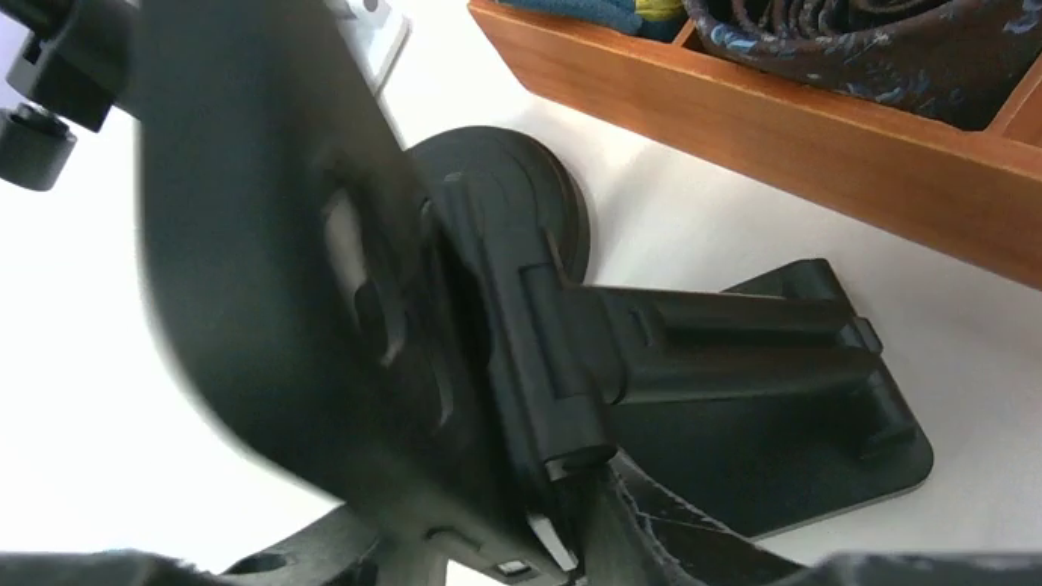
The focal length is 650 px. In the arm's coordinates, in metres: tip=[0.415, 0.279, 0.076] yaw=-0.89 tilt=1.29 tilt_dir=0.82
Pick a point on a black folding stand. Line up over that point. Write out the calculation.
Black folding stand: pixel (567, 431)
Spot straight below the gripper: (609, 486)
Gap right in the image ≈ 0.030 m, ignoring height (the point only appears left of the landing spot because of the viewpoint)
Gap up in the image ≈ -0.013 m, ignoring height (the point only appears above the landing spot because of the viewpoint)
Image right, in the arm's axes = (cos(yaw), sin(yaw)) = (cos(-0.89), sin(-0.89)) = (0.629, -0.777)
Image up, in the arm's axes = (-sin(yaw), cos(yaw)) = (0.777, 0.629)
Move = gap right * image right + gap up * image up = 0.030 * (0.629, -0.777) + (-0.013) * (0.777, 0.629) = (0.009, -0.031) m
Goal = tip + move = (0.415, 0.279) + (0.009, -0.031) = (0.424, 0.248) m
Distance to move = sqrt(0.009^2 + (-0.031)^2) = 0.032 m
Lined up before moving (within 0.02 m)? 0.032 >= 0.02, so no
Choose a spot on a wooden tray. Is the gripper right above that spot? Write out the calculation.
Wooden tray: pixel (1030, 195)
Spot straight below the gripper: (609, 486)
Gap right in the image ≈ 0.113 m
Gap up in the image ≈ 0.045 m
Image right, in the arm's axes = (cos(yaw), sin(yaw)) = (cos(-0.89), sin(-0.89)) = (0.629, -0.777)
Image up, in the arm's axes = (-sin(yaw), cos(yaw)) = (0.777, 0.629)
Move = gap right * image right + gap up * image up = 0.113 * (0.629, -0.777) + 0.045 * (0.777, 0.629) = (0.106, -0.059) m
Goal = tip + move = (0.415, 0.279) + (0.106, -0.059) = (0.521, 0.220) m
Distance to move = sqrt(0.106^2 + (-0.059)^2) = 0.121 m
Lined up (within 0.02 m)? 0.121 >= 0.02, so no
